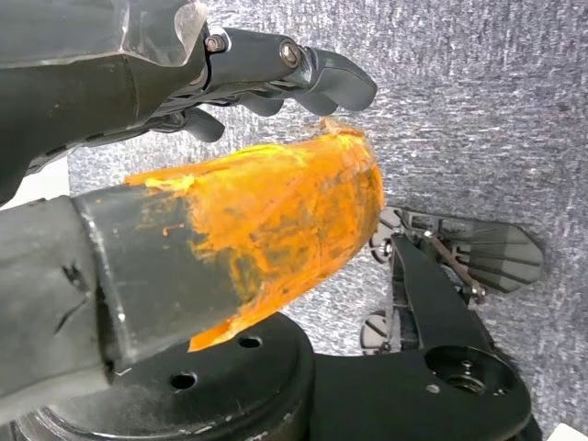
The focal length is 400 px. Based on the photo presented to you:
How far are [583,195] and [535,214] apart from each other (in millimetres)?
61

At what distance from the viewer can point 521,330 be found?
2.072 feet

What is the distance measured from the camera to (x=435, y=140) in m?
0.66

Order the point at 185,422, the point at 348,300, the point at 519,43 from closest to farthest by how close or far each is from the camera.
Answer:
the point at 185,422
the point at 519,43
the point at 348,300

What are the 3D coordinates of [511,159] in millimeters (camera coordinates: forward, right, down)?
(598, 316, -89)

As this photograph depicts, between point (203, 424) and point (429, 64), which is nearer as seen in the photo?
point (203, 424)

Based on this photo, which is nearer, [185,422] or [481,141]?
[185,422]

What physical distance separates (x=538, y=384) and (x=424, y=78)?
20.12 inches

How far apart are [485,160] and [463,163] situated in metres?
0.03

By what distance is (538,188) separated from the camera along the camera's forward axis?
22.99 inches

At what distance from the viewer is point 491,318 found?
65.2 cm

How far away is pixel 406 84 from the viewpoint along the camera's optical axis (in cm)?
66.9

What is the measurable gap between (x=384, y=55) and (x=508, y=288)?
0.42 metres

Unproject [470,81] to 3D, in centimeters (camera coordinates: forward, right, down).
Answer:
(61.4, 26.6, -21.1)

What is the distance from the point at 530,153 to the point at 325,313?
1.569 feet

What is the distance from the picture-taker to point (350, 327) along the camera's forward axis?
0.82 m

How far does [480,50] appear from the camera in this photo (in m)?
0.60

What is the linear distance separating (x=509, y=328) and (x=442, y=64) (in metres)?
0.42

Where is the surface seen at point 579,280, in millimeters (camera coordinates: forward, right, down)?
(577, 396, 84)

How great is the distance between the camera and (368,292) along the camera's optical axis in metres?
0.78

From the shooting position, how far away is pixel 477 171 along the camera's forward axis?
0.63 metres

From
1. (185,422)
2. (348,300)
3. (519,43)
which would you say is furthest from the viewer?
(348,300)

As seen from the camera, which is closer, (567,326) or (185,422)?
(185,422)
